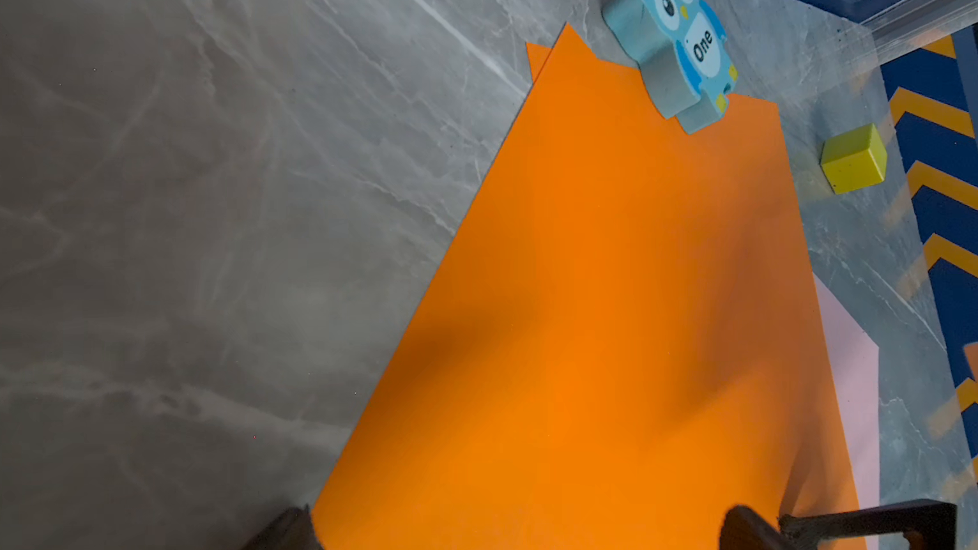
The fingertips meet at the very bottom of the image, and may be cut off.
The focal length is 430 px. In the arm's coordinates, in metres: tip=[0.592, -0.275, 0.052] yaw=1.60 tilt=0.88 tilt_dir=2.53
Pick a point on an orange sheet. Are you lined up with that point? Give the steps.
Orange sheet: at (603, 394)
Going straight down, the gripper lands at: (456, 500)
Error right in the image ≈ 0.059 m
Error up in the image ≈ 0.026 m
Image right, in the arm's axes = (cos(yaw), sin(yaw)) = (cos(1.60), sin(1.60)) = (-0.029, 1.000)
Image up, in the arm's axes = (-sin(yaw), cos(yaw)) = (-1.000, -0.029)
Move = error right × image right + error up × image up = 0.059 × (-0.029, 1.000) + 0.026 × (-1.000, -0.029) = (-0.028, 0.058) m
Goal = tip + move = (0.592, -0.275) + (-0.028, 0.058) = (0.564, -0.217) m
Distance to move = √((-0.028)² + 0.058²) = 0.064 m
Lined up (within 0.02 m)? 0.064 ≥ 0.02, so no
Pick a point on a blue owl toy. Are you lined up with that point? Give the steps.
Blue owl toy: at (667, 29)
Going straight down, the gripper lands at: (456, 500)
Error right in the image ≈ 0.084 m
Error up in the image ≈ 0.168 m
Image right, in the arm's axes = (cos(yaw), sin(yaw)) = (cos(1.60), sin(1.60)) = (-0.029, 1.000)
Image up, in the arm's axes = (-sin(yaw), cos(yaw)) = (-1.000, -0.029)
Move = error right × image right + error up × image up = 0.084 × (-0.029, 1.000) + 0.168 × (-1.000, -0.029) = (-0.170, 0.079) m
Goal = tip + move = (0.592, -0.275) + (-0.170, 0.079) = (0.422, -0.196) m
Distance to move = √((-0.170)² + 0.079²) = 0.187 m
Lined up (within 0.02 m)? 0.187 ≥ 0.02, so no
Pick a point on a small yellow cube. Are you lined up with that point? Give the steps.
Small yellow cube: at (855, 152)
Going straight down, the gripper lands at: (456, 500)
Error right in the image ≈ 0.290 m
Error up in the image ≈ 0.175 m
Image right, in the arm's axes = (cos(yaw), sin(yaw)) = (cos(1.60), sin(1.60)) = (-0.029, 1.000)
Image up, in the arm's axes = (-sin(yaw), cos(yaw)) = (-1.000, -0.029)
Move = error right × image right + error up × image up = 0.290 × (-0.029, 1.000) + 0.175 × (-1.000, -0.029) = (-0.183, 0.285) m
Goal = tip + move = (0.592, -0.275) + (-0.183, 0.285) = (0.409, 0.010) m
Distance to move = √((-0.183)² + 0.285²) = 0.339 m
Lined up (within 0.02 m)? 0.339 ≥ 0.02, so no
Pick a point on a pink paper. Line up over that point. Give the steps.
Pink paper: at (850, 346)
Going straight down, the gripper lands at: (456, 500)
Error right in the image ≈ 0.310 m
Error up in the image ≈ 0.052 m
Image right, in the arm's axes = (cos(yaw), sin(yaw)) = (cos(1.60), sin(1.60)) = (-0.029, 1.000)
Image up, in the arm's axes = (-sin(yaw), cos(yaw)) = (-1.000, -0.029)
Move = error right × image right + error up × image up = 0.310 × (-0.029, 1.000) + 0.052 × (-1.000, -0.029) = (-0.061, 0.308) m
Goal = tip + move = (0.592, -0.275) + (-0.061, 0.308) = (0.531, 0.033) m
Distance to move = √((-0.061)² + 0.308²) = 0.314 m
Lined up to begin with (within 0.02 m)? 0.314 ≥ 0.02, so no
